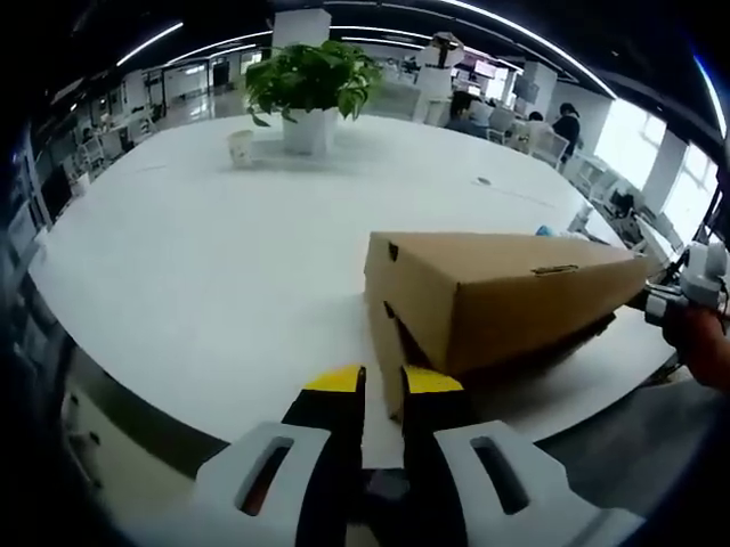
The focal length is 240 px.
Pixel <556, 364> appears at a camera distance of 236 mm.
The depth gap between the white round table at <205, 262> and the farther paper cup at <241, 146> is 169 mm.
Given pixel <205, 377> and the potted plant at <308, 86>, the farther one from the lens is the potted plant at <308, 86>.
The range from the camera to pixel <516, 440> is 47 mm.
Ranking pixel <291, 96> and pixel <456, 130> by depth, the farther comes out as pixel <456, 130>.
In this image, the depth of pixel <502, 111> is roughly 2545 mm.
Relative to the camera, pixel <540, 137> sits at a depth of 2225 mm.
The real-world distance between the paper cup at <241, 146> and the white round table at <205, 262> is approximately 328 mm.
